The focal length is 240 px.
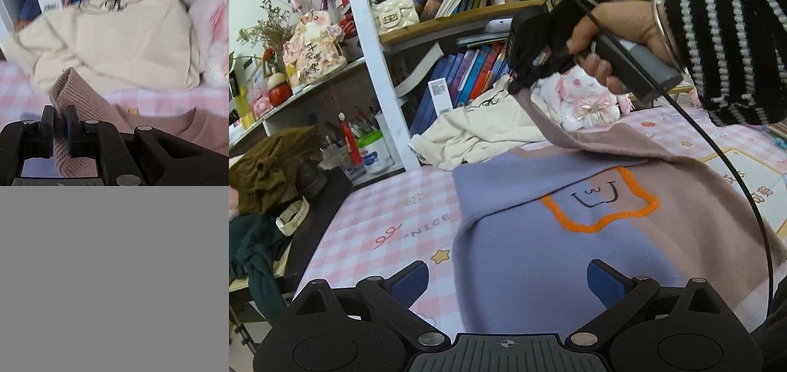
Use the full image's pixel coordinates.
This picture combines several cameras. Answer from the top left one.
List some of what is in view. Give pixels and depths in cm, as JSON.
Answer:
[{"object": "cream garment", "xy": [113, 44], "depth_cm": 36.9}]

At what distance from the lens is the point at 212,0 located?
29.4cm

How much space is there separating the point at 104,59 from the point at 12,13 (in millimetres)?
215

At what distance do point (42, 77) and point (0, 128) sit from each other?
109 millimetres

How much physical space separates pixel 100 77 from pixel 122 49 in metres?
0.06

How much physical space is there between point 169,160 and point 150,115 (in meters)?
0.27

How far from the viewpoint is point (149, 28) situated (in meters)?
0.35

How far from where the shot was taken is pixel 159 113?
13.45 inches

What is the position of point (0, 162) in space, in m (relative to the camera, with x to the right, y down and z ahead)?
(-0.032, 0.022, 0.064)

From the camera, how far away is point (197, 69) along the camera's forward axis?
348 mm

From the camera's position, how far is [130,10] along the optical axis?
0.36 meters

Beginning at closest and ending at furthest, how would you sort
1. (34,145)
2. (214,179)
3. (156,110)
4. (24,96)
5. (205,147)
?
(214,179) → (34,145) → (205,147) → (156,110) → (24,96)

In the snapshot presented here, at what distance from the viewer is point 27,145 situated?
91mm

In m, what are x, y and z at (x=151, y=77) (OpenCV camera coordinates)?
(0.055, -0.022, 0.363)

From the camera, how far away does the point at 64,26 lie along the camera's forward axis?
0.37 metres

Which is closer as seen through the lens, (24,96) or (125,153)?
(125,153)

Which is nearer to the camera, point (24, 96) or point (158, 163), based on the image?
point (158, 163)

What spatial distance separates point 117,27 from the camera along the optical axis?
366 mm
